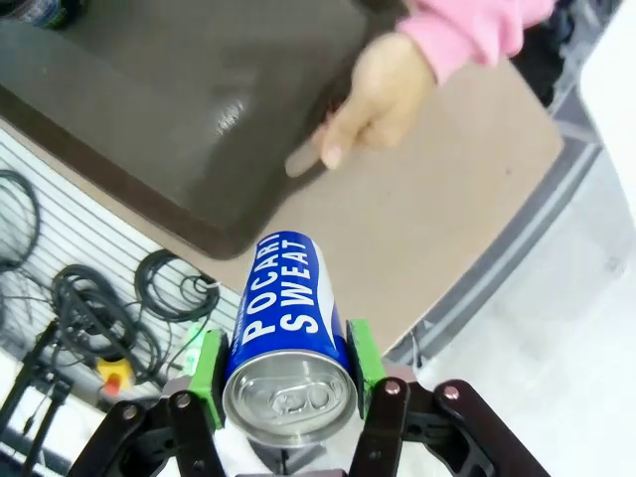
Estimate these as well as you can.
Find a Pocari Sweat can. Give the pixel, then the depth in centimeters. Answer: (283, 328), 12.5 cm
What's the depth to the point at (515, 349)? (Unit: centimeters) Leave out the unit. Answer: 147.8
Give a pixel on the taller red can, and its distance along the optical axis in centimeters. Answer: not in the image
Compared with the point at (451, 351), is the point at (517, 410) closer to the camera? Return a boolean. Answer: true
